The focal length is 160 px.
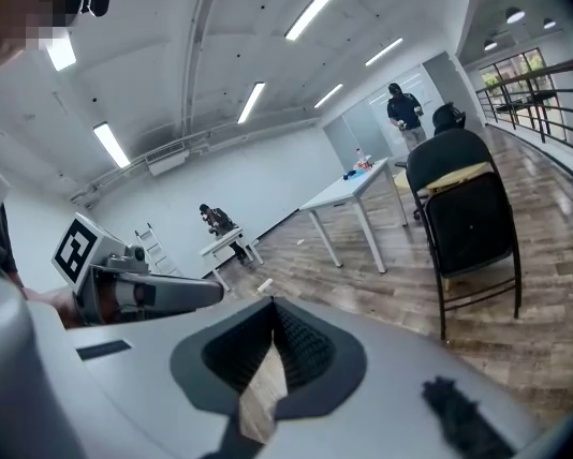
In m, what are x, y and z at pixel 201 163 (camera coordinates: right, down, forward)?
(-2.258, -1.736, 3.728)

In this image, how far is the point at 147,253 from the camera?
2.997 meters

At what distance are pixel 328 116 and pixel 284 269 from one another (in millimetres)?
5984

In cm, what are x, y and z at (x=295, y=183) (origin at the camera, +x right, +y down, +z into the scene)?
(30.4, -146.8, 506.1)

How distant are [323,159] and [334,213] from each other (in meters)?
3.447

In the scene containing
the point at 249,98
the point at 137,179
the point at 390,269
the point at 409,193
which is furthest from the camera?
the point at 137,179

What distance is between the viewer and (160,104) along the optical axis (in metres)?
1.885

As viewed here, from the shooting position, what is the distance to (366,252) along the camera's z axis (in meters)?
1.617

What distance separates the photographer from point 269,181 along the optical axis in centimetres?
464.1

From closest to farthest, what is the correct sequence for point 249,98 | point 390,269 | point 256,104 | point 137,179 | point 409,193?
1. point 390,269
2. point 409,193
3. point 249,98
4. point 137,179
5. point 256,104

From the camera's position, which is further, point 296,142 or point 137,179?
point 296,142

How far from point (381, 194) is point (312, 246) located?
164.6cm

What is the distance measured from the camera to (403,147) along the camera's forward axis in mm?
4190

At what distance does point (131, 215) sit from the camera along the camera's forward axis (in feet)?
9.442

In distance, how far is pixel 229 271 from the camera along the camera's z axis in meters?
3.331

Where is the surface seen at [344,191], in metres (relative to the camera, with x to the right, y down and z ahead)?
(0.439, -0.280, 1.152)

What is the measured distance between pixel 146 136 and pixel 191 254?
2.875 meters

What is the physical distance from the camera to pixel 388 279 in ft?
3.806

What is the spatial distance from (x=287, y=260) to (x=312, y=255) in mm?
472

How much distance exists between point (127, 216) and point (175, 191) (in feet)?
4.430

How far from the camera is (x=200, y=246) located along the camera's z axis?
3660 millimetres

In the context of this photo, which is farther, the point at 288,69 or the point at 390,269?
the point at 288,69
